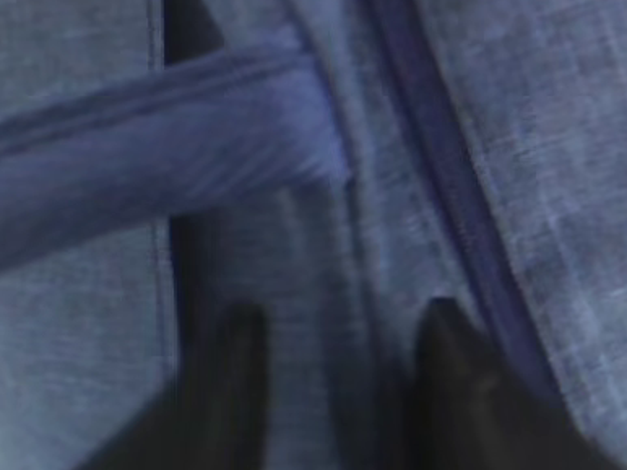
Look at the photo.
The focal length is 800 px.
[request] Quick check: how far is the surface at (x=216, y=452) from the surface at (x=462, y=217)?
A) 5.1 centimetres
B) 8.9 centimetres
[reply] A
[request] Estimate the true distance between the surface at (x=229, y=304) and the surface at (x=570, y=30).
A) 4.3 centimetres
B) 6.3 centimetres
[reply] B
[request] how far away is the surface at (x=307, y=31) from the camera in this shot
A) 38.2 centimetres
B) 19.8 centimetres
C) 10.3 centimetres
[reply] C
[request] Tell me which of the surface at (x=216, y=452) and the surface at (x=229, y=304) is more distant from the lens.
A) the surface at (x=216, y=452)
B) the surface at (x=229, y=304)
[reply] B
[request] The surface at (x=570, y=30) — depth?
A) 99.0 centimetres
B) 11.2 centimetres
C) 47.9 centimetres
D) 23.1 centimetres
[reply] B
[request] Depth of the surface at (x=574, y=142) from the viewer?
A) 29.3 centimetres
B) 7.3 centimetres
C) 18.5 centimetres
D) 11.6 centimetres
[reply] D
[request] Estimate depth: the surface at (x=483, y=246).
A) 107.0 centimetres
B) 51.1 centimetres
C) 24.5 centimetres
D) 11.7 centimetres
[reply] D
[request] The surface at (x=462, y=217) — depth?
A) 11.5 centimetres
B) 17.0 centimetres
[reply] A
